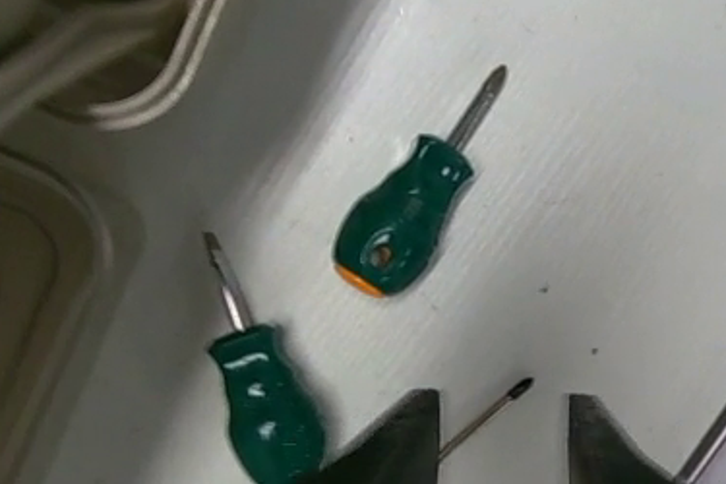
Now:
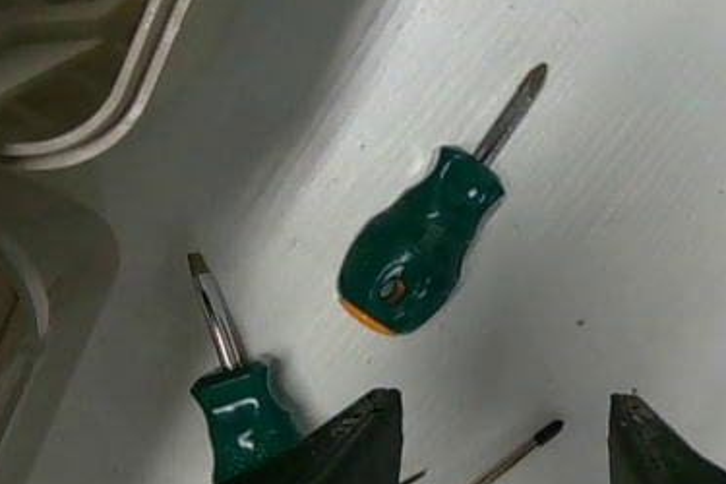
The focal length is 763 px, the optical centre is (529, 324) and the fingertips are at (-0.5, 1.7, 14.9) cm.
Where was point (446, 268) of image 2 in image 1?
[425, 237]
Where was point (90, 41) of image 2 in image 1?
[147, 31]
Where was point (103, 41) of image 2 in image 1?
[156, 33]
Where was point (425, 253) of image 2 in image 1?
[408, 223]
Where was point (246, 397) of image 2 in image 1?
[256, 352]
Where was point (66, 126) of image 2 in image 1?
[132, 92]
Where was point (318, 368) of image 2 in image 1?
[317, 333]
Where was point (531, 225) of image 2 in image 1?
[497, 204]
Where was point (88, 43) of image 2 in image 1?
[146, 33]
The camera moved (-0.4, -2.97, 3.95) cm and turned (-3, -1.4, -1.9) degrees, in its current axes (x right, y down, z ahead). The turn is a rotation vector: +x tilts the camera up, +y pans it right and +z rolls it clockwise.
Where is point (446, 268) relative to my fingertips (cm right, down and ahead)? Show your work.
In image 1: (425, 237)
Lens distortion: small
With the camera's turn undone = (425, 237) rotated by (3, 1.4, 1.9) degrees = (447, 193)
Disparity in y = 193 - 268 = -75 px
Pixels from centre = 193 - 324 = -131 px
Depth = (focal length * move down - pixels from centre * move ahead) / disparity = (763 * (-2.97) - (-131) * 3.95) / (-75) = (-2266.11 - (-517.45)) / (-75) = -1748.66 / (-75) = 23.3 cm
Right of the camera = (x - centre x) * depth / focal length = (446 - 529) * 23.3 / 763 = -2.5 cm
Down from the camera = (y - centre y) * depth / focal length = (268 - 324) * 23.3 / 763 = -1.7 cm
Offset = (right, down, depth) - fingertips = (-2.5, -1.7, 23.3) - (-0.5, 1.7, 14.9) = (-2.0, -3.4, 8.4) cm
Between the fingers? no
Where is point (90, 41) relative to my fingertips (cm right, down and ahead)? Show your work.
In image 1: (147, 31)
Lens distortion: small
With the camera's turn undone = (147, 31) rotated by (3, 1.4, 1.9) degrees = (173, -24)
Disparity in x = 173 - 90 = 83 px
Pixels from centre = 173 - 529 = -356 px
Depth = (focal length * move right - pixels from centre * move ahead) / disparity = (763 * (-0.4) - (-356) * 3.95) / 83 = (-305.2 - (-1406.2)) / 83 = 1101 / 83 = 13.3 cm
Right of the camera ~ -7.8 cm
Down from the camera ~ -5.0 cm
Offset = (right, down, depth) - fingertips = (-7.8, -5.0, 13.3) - (-0.5, 1.7, 14.9) = (-7.3, -6.7, -1.6) cm
Between the fingers? no
